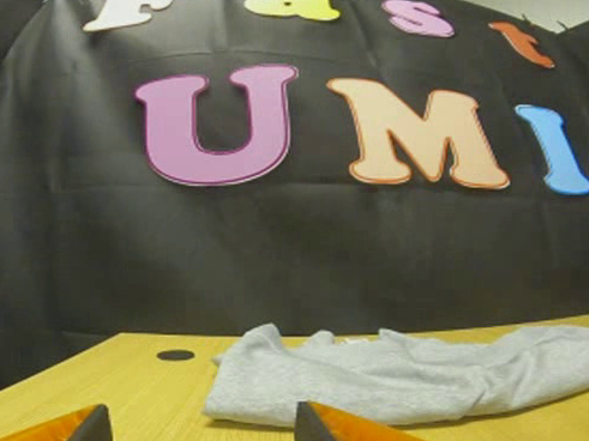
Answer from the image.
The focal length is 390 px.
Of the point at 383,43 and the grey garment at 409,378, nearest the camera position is the grey garment at 409,378.
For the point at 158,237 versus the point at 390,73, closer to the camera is the point at 158,237.
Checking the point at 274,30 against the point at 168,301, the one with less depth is the point at 168,301.
